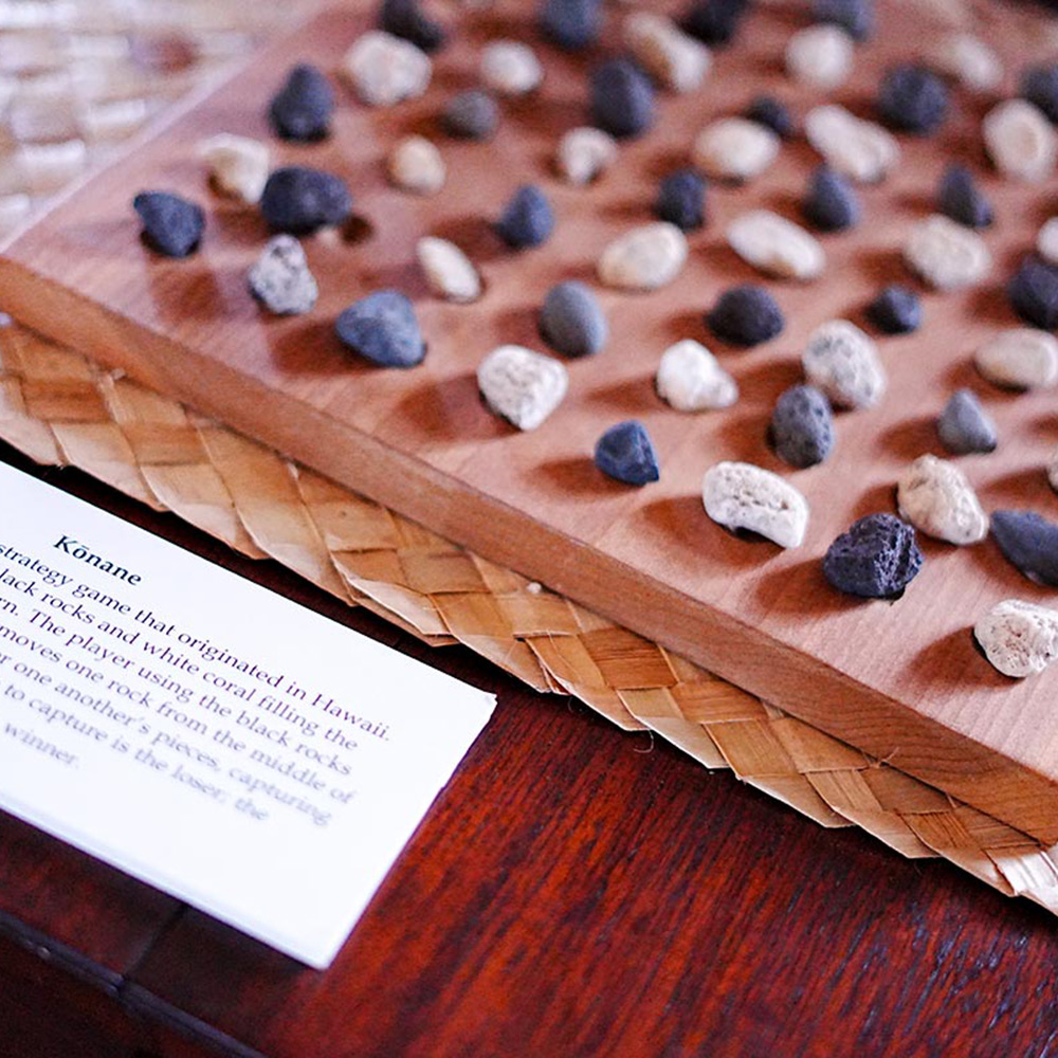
Query: How wide does the hand have to open to take the gray speckled stone located at (x=802, y=426)? Use centimetres. Format: JSON
Result: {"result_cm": 1.3}
Query: What's the grasp width for the black lava rock located at (x=874, y=558)? Use centimetres. Format: JSON
Result: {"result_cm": 1.8}
Query: please estimate depth for the gray speckled stone located at (x=802, y=426)
Use centimetres. Format: JSON
Result: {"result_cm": 40.9}
